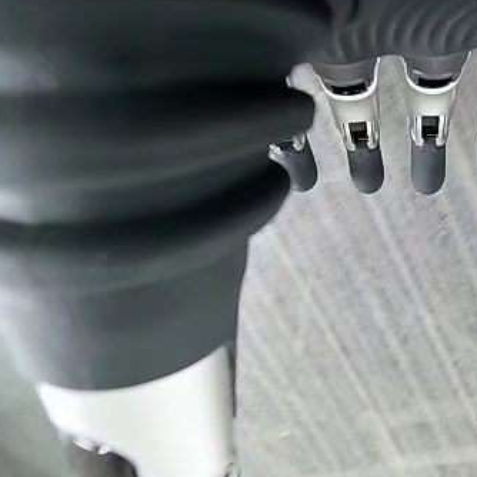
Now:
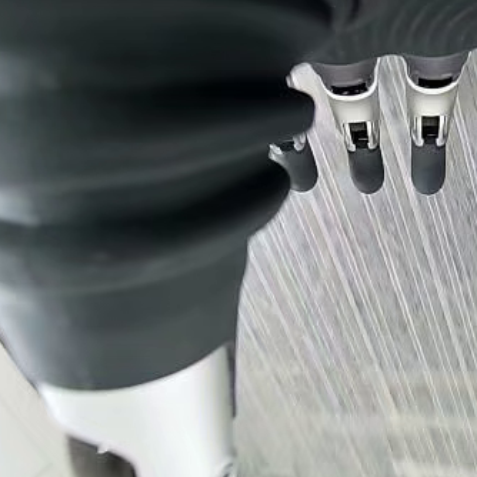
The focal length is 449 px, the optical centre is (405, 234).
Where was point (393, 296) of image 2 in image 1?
[379, 334]
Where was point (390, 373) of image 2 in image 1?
[387, 416]
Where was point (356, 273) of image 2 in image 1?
[336, 317]
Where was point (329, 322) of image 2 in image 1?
[315, 373]
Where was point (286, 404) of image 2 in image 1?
[280, 472]
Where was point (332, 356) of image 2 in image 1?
[323, 409]
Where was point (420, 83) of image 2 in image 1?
on the gripper
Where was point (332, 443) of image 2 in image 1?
out of view
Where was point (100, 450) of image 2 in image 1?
on the gripper
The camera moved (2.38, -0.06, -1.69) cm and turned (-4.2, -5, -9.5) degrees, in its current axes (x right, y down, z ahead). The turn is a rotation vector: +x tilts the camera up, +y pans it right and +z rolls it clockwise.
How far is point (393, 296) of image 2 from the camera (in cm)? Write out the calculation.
Match in image 1: (379, 334)
Lens distortion: small
With the camera's turn undone = (379, 334) rotated by (4.2, 5, 9.5) degrees = (405, 298)
Disparity in x = 405 − 393 = 12 px
Pixels from centre = 405 − 405 = 0 px
Depth = (focal length × move right − pixels from centre × move ahead) ÷ disparity = (449 × 2.38 − 0 × (-1.69)) ÷ 12 = (1068.62 − 0) ÷ 12 = 1068.62 ÷ 12 = 89.1 cm
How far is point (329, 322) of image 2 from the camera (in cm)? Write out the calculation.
Match in image 1: (315, 373)
Lens distortion: small
With the camera's turn undone = (315, 373) rotated by (4.2, 5, 9.5) degrees = (338, 323)
Disparity in x = 338 − 329 = 9 px, too small to triangulate
Depth by eye ≈ 102.0 cm
